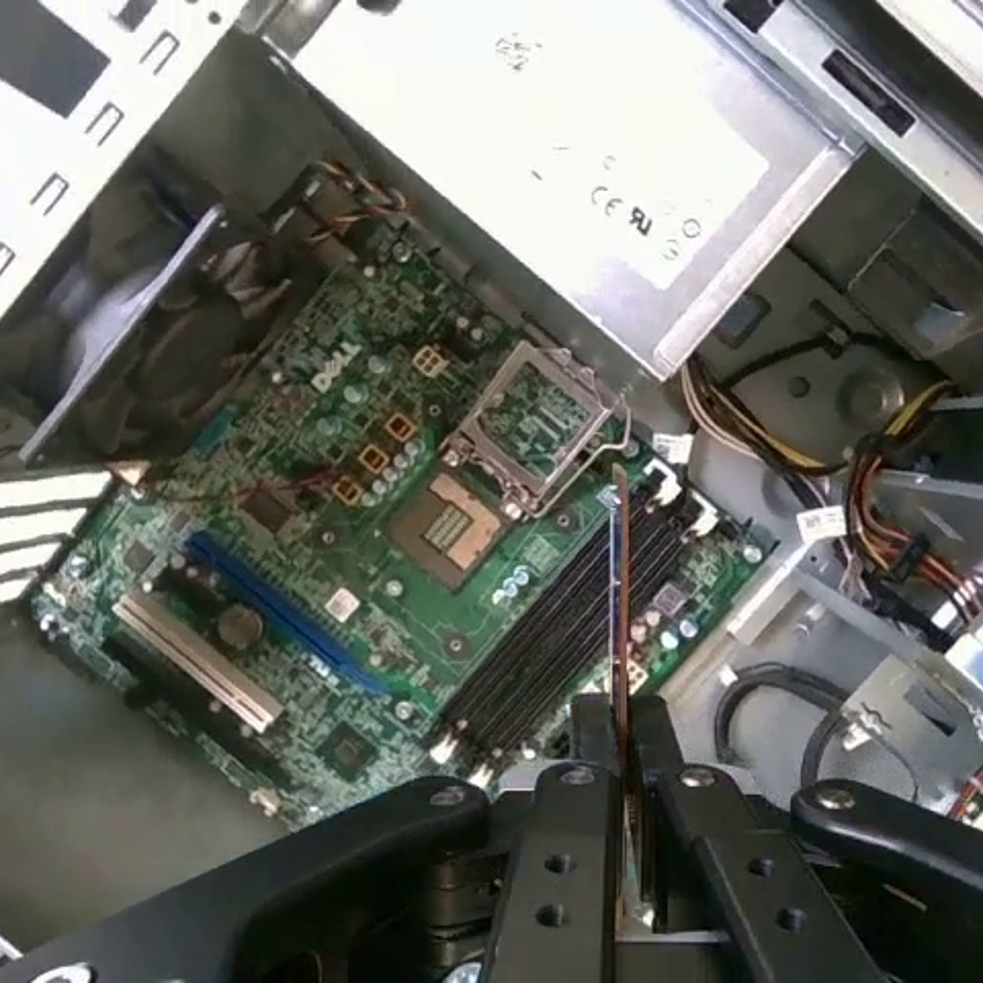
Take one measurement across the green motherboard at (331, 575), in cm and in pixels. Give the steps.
Physical span ≈ 24.3 cm
Opposite edges: (196, 751), (520, 333)
Span in the image = √((520 - 196)² + (751 - 333)²) = 529 px
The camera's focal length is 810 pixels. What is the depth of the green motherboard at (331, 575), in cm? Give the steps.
Distance from the camera = focal length × physical span / span in the image = 810 × 24.3 / 529 = 37.2 cm
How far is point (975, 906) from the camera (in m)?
0.089
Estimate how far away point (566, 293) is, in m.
0.212
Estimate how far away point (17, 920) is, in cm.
25.4
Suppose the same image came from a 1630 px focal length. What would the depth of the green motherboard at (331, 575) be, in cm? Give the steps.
Distance from the camera = focal length × physical span / span in the image = 1630 × 24.3 / 529 = 74.9 cm
